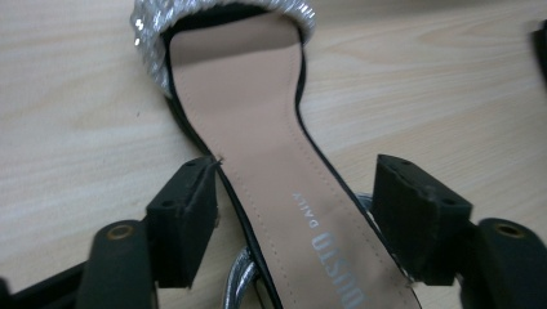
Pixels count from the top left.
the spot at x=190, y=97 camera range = 14.6 centimeters.
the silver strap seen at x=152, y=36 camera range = 13.3 centimeters.
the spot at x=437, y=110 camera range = 20.3 centimeters.
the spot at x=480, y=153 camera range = 20.3 centimeters.
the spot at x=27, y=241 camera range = 12.1 centimeters.
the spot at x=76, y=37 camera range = 15.0 centimeters.
